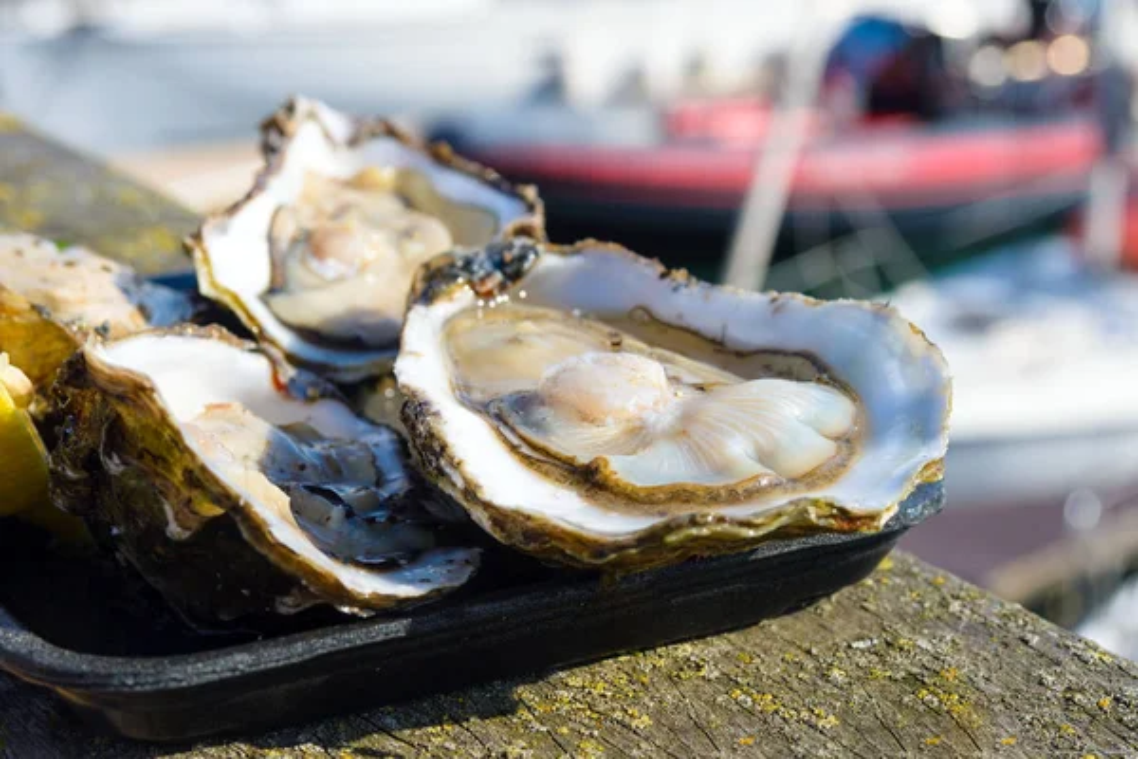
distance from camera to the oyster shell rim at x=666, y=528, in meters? 0.283 meters
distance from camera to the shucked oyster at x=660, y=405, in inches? 12.8 inches
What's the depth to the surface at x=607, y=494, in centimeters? 30.3 centimeters
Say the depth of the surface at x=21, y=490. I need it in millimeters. 327 millimeters
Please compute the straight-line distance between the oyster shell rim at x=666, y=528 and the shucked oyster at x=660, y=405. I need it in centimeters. 4.6 centimeters
